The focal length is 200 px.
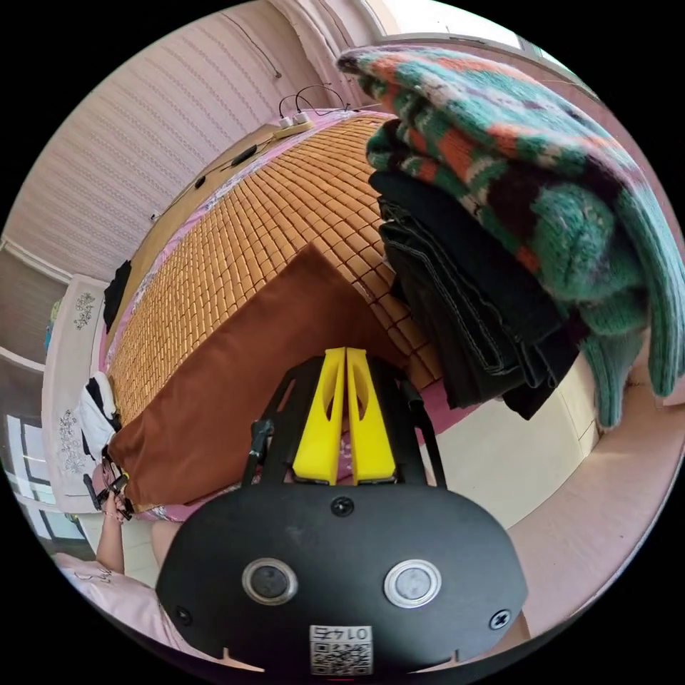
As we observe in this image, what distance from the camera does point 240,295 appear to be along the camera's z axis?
339 mm

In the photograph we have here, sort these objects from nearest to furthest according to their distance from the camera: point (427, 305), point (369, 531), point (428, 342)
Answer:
point (369, 531) < point (427, 305) < point (428, 342)

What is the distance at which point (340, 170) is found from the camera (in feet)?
1.15

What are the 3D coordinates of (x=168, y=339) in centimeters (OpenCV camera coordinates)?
(-48.8, -3.4, 42.4)

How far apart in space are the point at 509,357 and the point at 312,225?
0.36 metres

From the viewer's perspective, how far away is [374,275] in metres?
0.26

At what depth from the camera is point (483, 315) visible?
0.388 feet

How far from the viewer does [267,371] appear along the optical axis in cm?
27.7

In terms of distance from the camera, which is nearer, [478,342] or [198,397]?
[478,342]

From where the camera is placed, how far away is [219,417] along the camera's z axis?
294 mm

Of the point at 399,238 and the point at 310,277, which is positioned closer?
the point at 399,238

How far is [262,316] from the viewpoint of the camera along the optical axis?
0.30m

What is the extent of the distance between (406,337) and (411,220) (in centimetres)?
13.0

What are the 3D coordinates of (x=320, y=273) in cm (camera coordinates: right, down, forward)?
(-3.6, -11.6, 28.3)

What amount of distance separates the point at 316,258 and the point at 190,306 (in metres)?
0.36

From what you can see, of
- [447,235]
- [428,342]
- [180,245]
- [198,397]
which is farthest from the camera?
[180,245]

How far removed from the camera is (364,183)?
317 millimetres

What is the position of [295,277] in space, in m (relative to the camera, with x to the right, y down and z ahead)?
(-0.079, -0.117, 0.297)

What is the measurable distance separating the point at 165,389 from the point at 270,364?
35.1cm

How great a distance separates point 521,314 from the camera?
83mm

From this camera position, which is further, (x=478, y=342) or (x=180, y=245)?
(x=180, y=245)

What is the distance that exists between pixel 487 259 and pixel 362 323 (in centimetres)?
17.0

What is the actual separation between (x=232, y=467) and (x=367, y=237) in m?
0.43
